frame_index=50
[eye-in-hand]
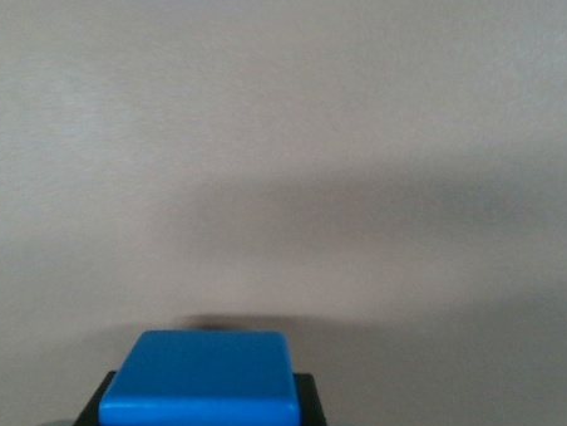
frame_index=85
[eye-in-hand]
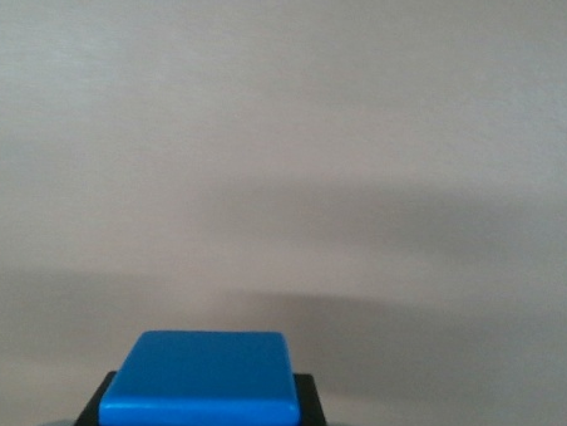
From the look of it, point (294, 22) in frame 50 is 6.9 inches from the camera.
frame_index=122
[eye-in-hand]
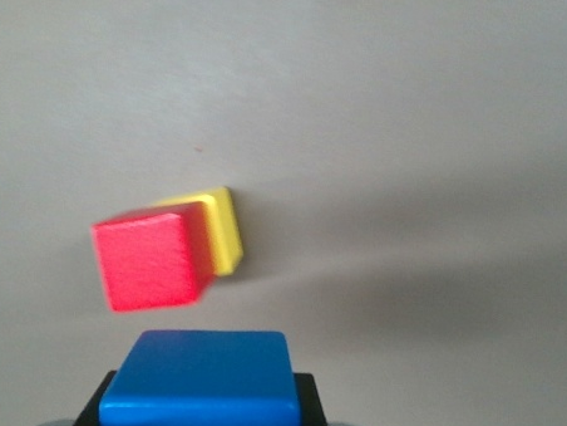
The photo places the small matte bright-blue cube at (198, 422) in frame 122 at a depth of 4.6 inches.
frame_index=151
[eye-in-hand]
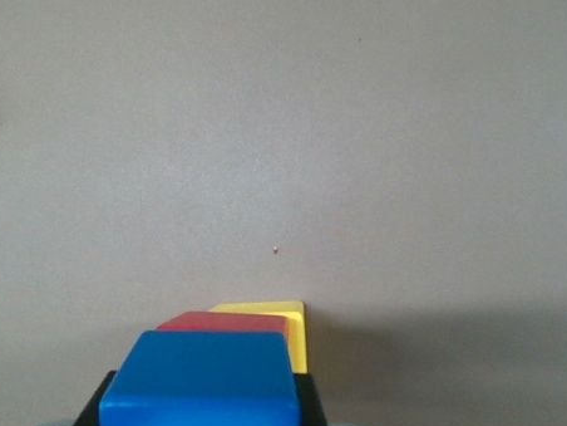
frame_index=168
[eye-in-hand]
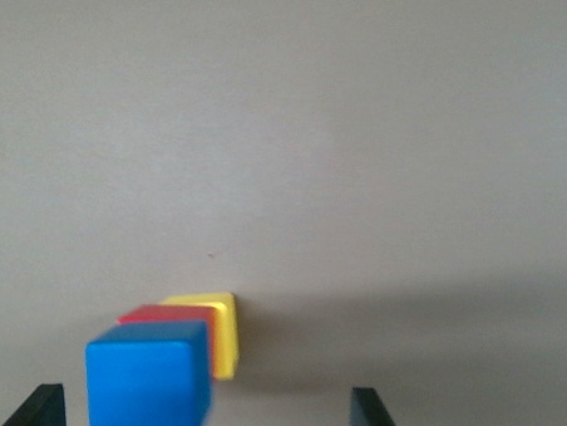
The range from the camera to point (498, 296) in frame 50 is 7.5 inches.
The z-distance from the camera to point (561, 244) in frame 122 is 12.8 inches.
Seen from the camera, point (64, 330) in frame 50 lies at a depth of 7.4 inches.
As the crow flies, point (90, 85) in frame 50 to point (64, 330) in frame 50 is 3.8 inches.
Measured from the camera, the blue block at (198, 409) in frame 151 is 4.8 inches away.
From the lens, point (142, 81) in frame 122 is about 12.8 inches away.
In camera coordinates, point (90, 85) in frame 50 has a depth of 6.9 inches.
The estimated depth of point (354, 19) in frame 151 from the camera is 11.2 inches.
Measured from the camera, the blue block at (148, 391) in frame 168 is 8.0 inches away.
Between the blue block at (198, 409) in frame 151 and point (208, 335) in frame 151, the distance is 1.7 inches.
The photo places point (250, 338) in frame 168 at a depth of 14.1 inches.
